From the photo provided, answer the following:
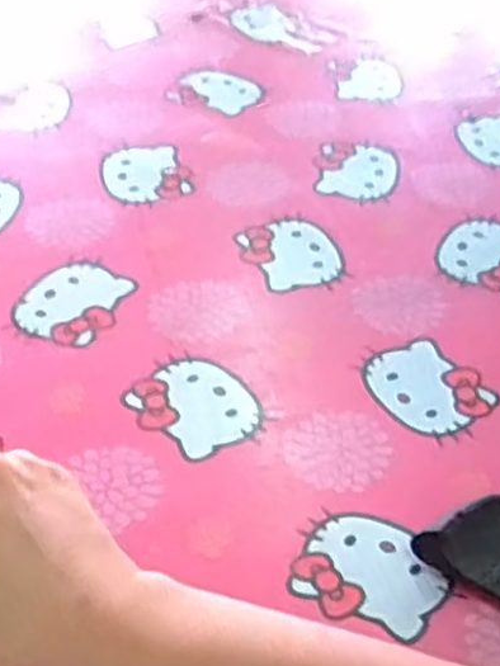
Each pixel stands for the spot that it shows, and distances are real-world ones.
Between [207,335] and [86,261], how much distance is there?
0.118m

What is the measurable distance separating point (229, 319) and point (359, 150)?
23.6cm

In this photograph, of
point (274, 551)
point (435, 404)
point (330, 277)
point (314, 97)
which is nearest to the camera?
point (274, 551)

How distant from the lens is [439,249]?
685mm

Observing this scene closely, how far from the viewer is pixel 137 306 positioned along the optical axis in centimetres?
62.8

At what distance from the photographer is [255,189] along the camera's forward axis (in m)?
0.730

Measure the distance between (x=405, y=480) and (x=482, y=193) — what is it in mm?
308

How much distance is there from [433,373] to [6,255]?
32.8 centimetres

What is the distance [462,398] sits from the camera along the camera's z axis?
575 mm

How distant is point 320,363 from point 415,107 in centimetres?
33.8

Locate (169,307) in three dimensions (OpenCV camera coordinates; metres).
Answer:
(-0.058, -0.018, 0.628)

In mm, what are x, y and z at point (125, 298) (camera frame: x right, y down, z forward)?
(-91, -24, 633)

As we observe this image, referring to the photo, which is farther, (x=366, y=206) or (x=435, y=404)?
(x=366, y=206)

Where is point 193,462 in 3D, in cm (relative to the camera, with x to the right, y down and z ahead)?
(-3.5, 8.1, 53.5)

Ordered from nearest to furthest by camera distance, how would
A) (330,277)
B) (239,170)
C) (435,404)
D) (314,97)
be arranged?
(435,404), (330,277), (239,170), (314,97)

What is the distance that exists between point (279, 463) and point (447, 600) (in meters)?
0.130

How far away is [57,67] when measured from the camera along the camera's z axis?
851mm

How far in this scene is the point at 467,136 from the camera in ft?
2.602

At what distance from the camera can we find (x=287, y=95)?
32.70 inches

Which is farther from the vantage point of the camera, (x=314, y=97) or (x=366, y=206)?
(x=314, y=97)

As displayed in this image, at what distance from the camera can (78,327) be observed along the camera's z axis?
61.0 centimetres

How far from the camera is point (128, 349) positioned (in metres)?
0.598

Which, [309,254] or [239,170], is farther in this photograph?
[239,170]
